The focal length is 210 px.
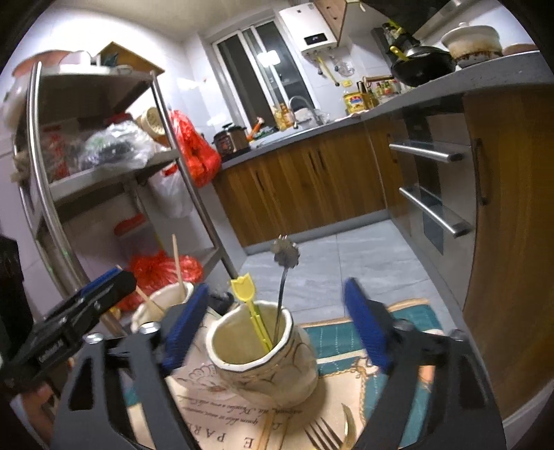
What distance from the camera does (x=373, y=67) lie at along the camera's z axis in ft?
4.021

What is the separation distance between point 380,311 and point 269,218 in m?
1.551

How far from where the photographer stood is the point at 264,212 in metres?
1.612

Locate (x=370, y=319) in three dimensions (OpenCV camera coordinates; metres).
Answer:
(0.040, 0.038, 0.079)

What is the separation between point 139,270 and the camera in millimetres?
539

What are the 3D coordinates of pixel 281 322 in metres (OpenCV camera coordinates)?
(0.003, 0.081, 0.173)

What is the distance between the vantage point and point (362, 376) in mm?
168

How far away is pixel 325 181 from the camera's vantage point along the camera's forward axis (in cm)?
143.3

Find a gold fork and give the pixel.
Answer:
(322, 436)

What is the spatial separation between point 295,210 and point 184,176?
0.956 metres

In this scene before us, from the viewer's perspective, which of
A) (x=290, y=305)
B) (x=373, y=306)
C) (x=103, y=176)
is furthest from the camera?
(x=290, y=305)

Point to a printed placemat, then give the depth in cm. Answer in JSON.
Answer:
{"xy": [409, 312], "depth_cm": 21.2}

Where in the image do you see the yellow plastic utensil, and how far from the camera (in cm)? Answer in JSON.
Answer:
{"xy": [252, 308], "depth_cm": 18.9}

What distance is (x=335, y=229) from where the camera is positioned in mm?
1565

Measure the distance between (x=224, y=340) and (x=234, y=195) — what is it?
1488 millimetres

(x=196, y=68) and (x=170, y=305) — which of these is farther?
(x=196, y=68)

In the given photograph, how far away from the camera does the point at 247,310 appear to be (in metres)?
0.195

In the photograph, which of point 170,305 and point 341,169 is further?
point 341,169

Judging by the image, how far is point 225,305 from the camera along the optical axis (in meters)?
0.861

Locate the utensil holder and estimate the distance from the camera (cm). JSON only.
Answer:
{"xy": [263, 367], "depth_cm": 13.1}

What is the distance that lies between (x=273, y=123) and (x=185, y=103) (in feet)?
2.894
